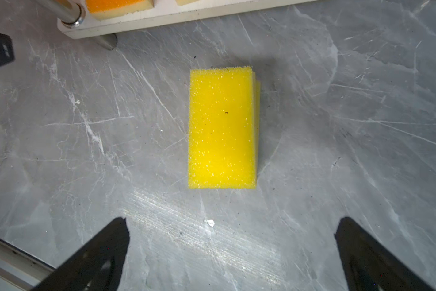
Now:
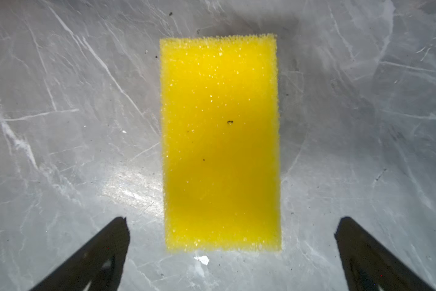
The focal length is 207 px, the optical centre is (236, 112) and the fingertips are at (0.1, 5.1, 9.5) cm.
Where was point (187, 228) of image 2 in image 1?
[199, 174]
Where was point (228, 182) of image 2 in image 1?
[225, 147]
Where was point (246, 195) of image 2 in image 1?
[234, 155]
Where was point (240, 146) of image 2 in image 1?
[232, 126]
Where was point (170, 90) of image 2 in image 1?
[194, 95]
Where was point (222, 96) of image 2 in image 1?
[222, 99]
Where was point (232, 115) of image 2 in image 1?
[228, 109]
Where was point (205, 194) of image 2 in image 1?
[211, 154]
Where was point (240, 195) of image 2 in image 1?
[231, 155]
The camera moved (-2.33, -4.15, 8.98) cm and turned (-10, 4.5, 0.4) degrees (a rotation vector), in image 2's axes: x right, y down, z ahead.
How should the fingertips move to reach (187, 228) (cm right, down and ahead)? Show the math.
Match in image 1: (199, 174)
Lens distortion: small
Without the rotation = (199, 174) rotated by (10, -4.5, -0.4) degrees = (184, 137)
Disparity in y = 137 - 228 = -91 px
Pixels from centre = 137 - 112 = 25 px
Depth = (focal length * move down - pixels from centre * move ahead) / disparity = (207 * (-4.15) - 25 * 8.98) / (-91) = (-859.05 - 224.5) / (-91) = -1083.55 / (-91) = 11.9 cm
Right of the camera ≈ -2.8 cm
Down from the camera ≈ 6.3 cm
From the fingertips = (right, down, depth) - fingertips = (-2.8, 6.3, 11.9) - (0.1, 5.1, 9.5) = (-2.9, 1.2, 2.4) cm
Between the fingers? no
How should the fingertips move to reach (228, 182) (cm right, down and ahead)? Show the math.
Match in image 1: (225, 147)
Lens distortion: small
Without the rotation = (225, 147) rotated by (10, -4.5, -0.4) degrees = (209, 111)
Disparity in y = 111 - 182 = -71 px
Pixels from centre = 111 - 112 = -1 px
Depth = (focal length * move down - pixels from centre * move ahead) / disparity = (207 * (-4.15) - (-1) * 8.98) / (-71) = (-859.05 - (-8.98)) / (-71) = -850.07 / (-71) = 12.0 cm
Right of the camera ≈ -0.4 cm
Down from the camera ≈ 3.8 cm
From the fingertips = (right, down, depth) - fingertips = (-0.4, 3.8, 12.0) - (0.1, 5.1, 9.5) = (-0.5, -1.3, 2.5) cm
Between the fingers? no
